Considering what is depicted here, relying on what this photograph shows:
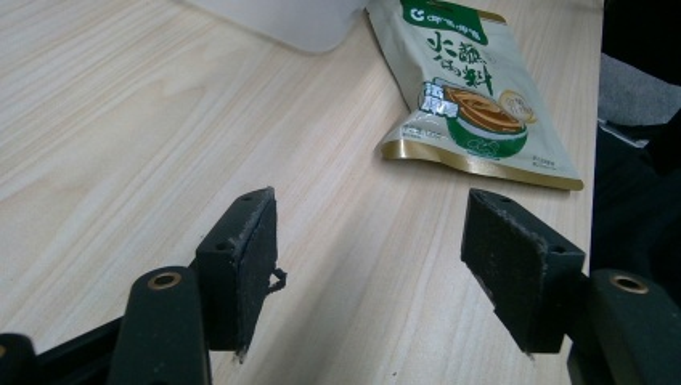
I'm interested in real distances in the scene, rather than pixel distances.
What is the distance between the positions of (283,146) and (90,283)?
10.5 centimetres

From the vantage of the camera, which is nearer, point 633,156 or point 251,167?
point 251,167

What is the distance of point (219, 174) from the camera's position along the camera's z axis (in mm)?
174

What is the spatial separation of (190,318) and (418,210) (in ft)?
0.47

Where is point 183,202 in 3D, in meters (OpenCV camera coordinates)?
(-0.073, 0.005, 0.163)

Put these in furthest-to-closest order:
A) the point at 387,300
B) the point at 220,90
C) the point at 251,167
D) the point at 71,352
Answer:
the point at 220,90, the point at 251,167, the point at 387,300, the point at 71,352

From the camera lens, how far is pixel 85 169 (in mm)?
162

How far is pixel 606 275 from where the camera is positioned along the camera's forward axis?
0.214 feet

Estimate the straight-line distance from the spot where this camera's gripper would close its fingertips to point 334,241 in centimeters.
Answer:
5.7

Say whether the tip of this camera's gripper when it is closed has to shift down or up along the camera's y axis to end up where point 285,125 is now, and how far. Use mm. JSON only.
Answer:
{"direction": "up", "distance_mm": 45}

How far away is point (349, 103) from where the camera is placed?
0.703 feet

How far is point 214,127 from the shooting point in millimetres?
187

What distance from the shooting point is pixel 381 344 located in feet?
0.48

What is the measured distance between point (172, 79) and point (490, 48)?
0.23 meters

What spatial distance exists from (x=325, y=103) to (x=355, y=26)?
0.08 m

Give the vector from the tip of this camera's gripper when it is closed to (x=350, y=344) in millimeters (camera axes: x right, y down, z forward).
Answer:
(-5, 56, 31)

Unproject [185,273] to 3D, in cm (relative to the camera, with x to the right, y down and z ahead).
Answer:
(-3.1, 1.6, 7.0)

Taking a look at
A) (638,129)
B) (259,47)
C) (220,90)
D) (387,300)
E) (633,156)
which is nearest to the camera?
(387,300)

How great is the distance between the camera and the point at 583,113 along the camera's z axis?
0.25 m

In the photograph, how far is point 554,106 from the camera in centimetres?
25.0

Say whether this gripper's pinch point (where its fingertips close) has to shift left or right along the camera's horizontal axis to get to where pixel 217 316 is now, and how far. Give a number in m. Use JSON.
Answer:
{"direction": "left", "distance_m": 0.035}

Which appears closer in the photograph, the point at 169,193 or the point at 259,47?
the point at 169,193

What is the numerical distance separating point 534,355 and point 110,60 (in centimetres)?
26.7

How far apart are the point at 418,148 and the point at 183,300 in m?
0.15

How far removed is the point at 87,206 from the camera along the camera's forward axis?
0.504 feet

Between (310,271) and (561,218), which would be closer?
(310,271)

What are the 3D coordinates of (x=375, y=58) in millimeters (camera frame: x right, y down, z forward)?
(24, -93, 241)
